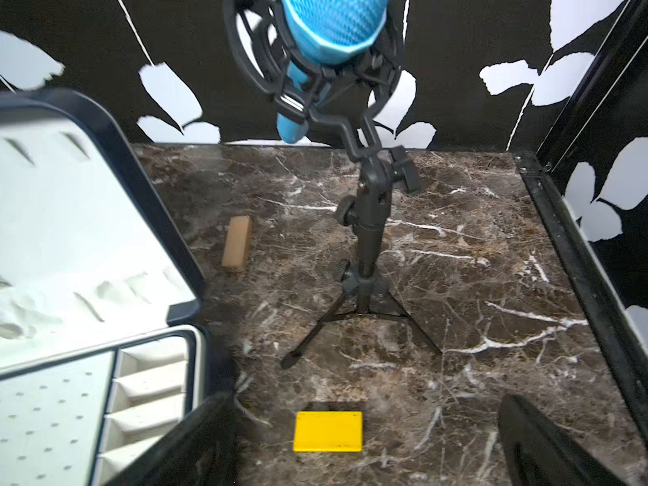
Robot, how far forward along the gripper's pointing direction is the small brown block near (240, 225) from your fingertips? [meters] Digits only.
0.271
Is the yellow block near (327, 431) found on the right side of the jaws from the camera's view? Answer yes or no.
no
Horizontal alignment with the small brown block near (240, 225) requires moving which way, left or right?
left
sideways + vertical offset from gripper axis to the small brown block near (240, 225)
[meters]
left 0.164, then down 0.046
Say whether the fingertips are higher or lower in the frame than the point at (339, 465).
higher
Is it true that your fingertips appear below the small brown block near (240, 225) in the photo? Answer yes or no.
yes
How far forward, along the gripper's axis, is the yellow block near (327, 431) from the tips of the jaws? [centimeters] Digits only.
8.7
